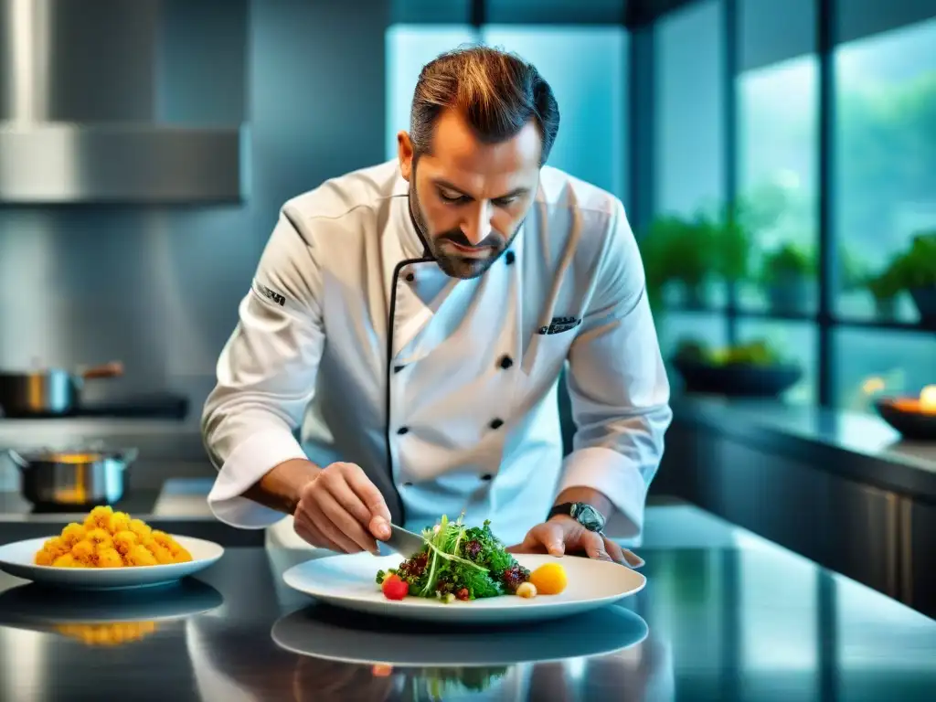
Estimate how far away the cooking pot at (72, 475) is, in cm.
245.5
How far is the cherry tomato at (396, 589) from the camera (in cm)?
145.8
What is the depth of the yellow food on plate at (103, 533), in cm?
160.3
